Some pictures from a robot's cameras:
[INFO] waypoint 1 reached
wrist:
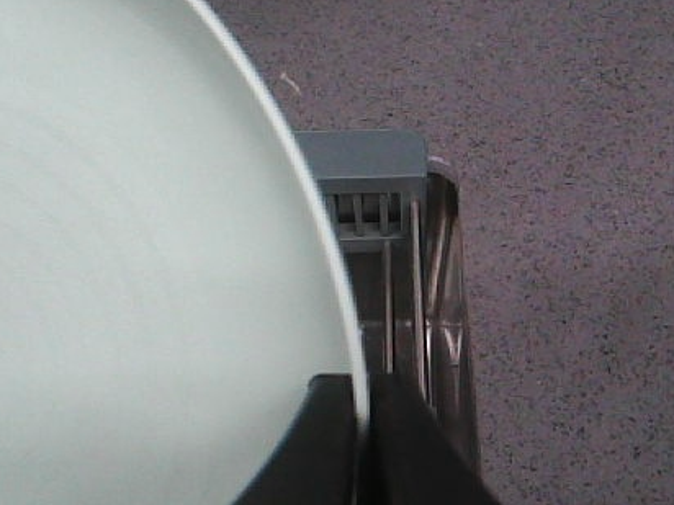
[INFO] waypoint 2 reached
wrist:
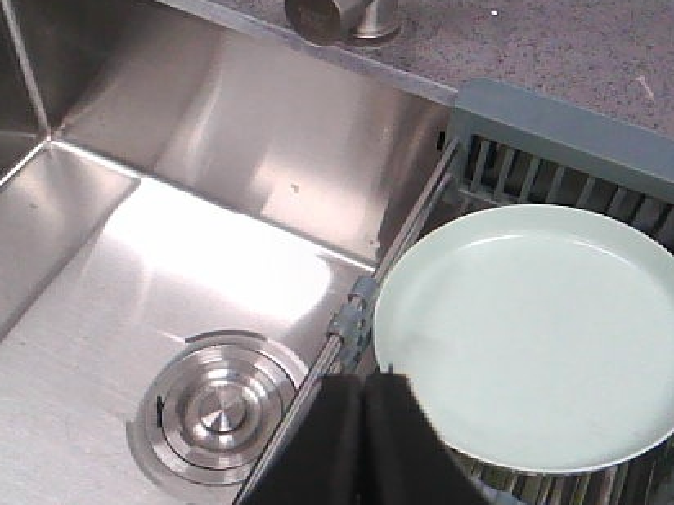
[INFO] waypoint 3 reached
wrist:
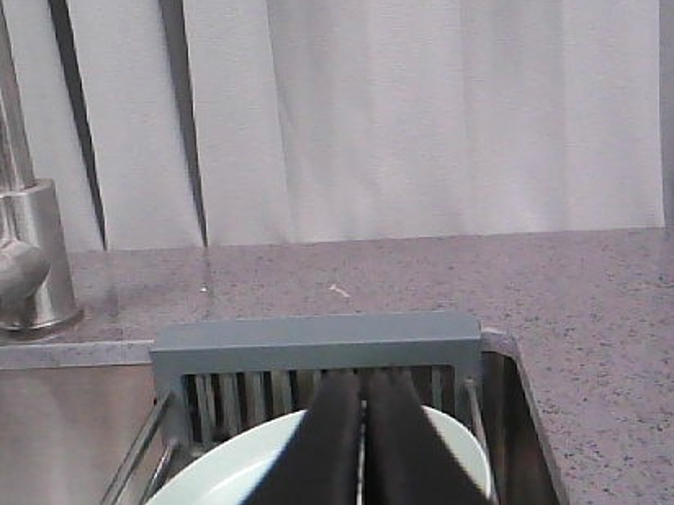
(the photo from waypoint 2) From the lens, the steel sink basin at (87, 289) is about 65.0 cm away.
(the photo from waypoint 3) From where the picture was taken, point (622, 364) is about 42.1 cm away.
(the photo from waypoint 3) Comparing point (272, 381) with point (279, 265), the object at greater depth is point (279, 265).
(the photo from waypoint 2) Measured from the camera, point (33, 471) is 56.2 cm away.
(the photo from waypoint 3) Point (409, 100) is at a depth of 60.9 cm.
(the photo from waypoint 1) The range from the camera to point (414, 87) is 51.9 cm.
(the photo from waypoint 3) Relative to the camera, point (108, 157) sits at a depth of 64.0 cm.
